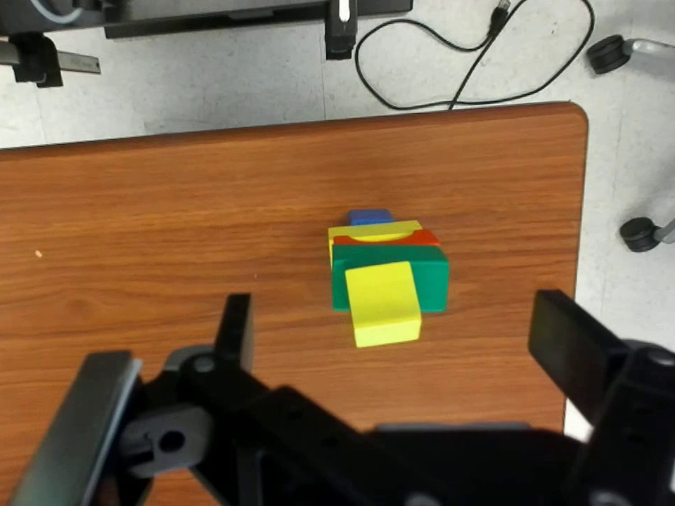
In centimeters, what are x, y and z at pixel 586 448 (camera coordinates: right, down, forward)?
(4.0, 3.1, 8.5)

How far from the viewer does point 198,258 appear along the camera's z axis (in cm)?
38.0

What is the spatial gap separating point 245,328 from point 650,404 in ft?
0.287

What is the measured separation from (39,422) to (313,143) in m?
0.328

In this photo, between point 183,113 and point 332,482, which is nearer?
point 332,482

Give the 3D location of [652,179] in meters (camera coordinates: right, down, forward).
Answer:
(0.641, -0.150, 1.095)

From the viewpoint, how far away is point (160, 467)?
11.0cm

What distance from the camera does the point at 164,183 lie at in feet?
1.193

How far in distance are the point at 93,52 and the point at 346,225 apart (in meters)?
0.880

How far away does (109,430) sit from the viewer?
8.9 cm

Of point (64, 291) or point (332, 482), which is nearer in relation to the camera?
point (332, 482)

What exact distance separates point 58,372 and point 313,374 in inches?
8.20

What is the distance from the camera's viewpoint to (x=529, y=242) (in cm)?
37.6

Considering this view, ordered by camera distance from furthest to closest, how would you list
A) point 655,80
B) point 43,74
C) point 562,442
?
1. point 655,80
2. point 43,74
3. point 562,442

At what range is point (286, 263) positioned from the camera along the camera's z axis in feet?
1.253

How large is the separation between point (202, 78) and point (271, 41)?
0.154m

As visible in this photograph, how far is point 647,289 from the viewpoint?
1.167m

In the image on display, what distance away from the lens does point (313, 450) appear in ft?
0.270

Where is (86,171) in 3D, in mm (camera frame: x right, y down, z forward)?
(-180, -58, 361)

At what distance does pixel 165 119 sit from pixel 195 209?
2.481 ft

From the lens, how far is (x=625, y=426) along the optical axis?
93mm

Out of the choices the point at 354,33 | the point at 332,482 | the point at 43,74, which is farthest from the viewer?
the point at 43,74
